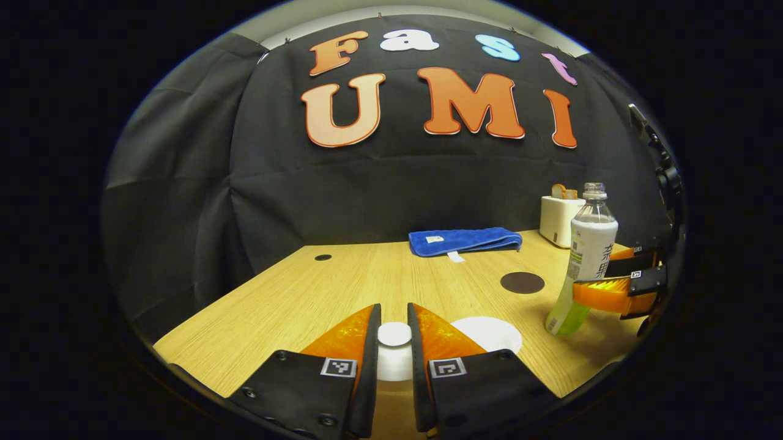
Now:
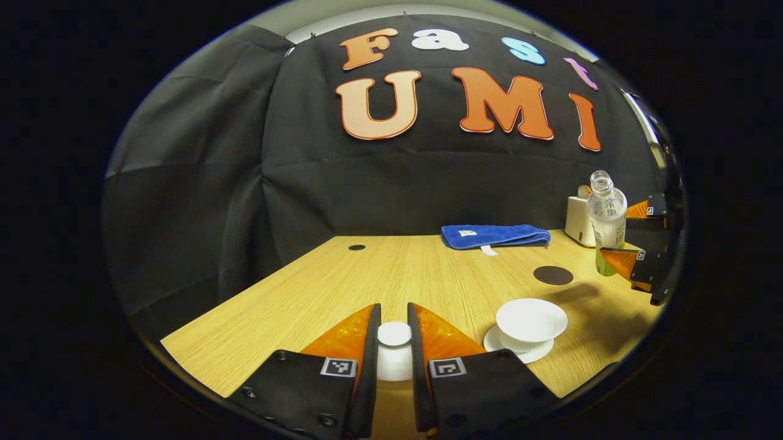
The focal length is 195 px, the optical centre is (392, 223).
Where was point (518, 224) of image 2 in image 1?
[489, 227]
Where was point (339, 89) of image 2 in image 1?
[304, 96]
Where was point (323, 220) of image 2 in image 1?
[291, 230]
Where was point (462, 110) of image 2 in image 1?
[426, 112]
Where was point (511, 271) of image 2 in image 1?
[476, 280]
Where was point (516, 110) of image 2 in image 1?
[484, 109]
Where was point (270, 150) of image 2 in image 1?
[238, 161]
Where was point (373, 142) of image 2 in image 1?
[336, 149]
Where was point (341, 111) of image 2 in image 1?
[305, 119]
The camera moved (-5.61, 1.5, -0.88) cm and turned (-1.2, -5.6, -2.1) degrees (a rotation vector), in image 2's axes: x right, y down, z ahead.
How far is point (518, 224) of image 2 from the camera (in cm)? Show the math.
Match in image 1: (489, 227)
Lens distortion: too large to triangulate
Depth by eye: about 63.1 cm
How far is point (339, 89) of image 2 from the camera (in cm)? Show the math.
Match in image 1: (304, 96)
Lens distortion: too large to triangulate
Depth by eye: about 54.5 cm
